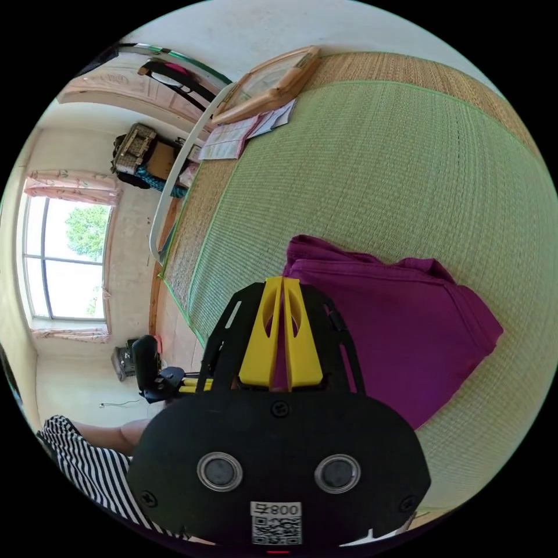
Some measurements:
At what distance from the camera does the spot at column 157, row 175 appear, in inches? About 47.1 in.
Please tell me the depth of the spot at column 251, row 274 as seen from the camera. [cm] About 28.5 cm.
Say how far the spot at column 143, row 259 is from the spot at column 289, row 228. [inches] About 111.3 in.
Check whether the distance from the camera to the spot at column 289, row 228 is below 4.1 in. Nope.
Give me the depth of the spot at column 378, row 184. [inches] About 6.5 in.
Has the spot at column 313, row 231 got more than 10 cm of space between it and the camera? Yep.
